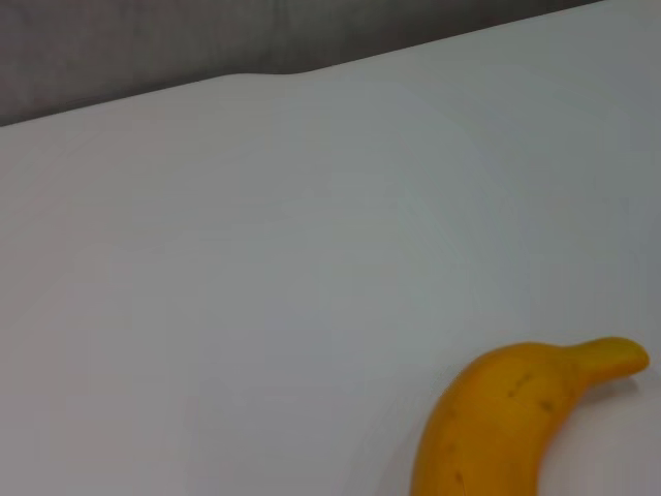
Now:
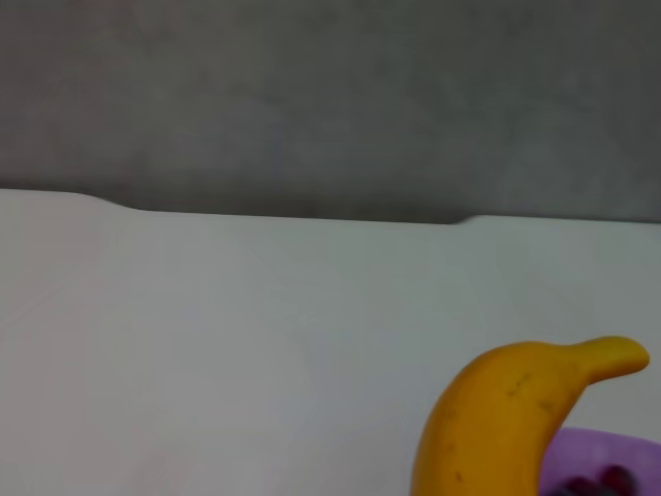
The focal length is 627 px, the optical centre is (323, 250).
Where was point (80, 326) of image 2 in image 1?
[320, 213]
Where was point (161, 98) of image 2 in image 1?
out of view
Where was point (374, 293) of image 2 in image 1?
[640, 95]
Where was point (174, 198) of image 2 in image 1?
[356, 57]
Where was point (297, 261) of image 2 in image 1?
[528, 84]
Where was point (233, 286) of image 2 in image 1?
[466, 131]
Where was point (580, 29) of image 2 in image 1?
out of view
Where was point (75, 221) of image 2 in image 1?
[269, 108]
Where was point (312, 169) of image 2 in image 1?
out of view
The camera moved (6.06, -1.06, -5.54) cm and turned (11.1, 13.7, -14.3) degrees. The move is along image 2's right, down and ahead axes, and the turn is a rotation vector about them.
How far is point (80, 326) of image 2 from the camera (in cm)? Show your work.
In image 1: (320, 213)
Lens distortion: small
With the camera's turn undone = (320, 213) rotated by (-11.1, -13.7, 14.3) degrees = (162, 316)
Shift in x = 162 − 80 = 82 px
Pixels from centre = 162 − 323 = -161 px
Depth = (focal length × move right − pixels from centre × move ahead) ÷ shift = (627 × 6.06 − (-161) × (-5.54)) ÷ 82 = (3799.62 − 891.94) ÷ 82 = 2907.68 ÷ 82 = 35.5 cm
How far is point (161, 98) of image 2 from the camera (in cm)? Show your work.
In image 1: out of view, so can't triangulate
Depth ≈ 45.3 cm
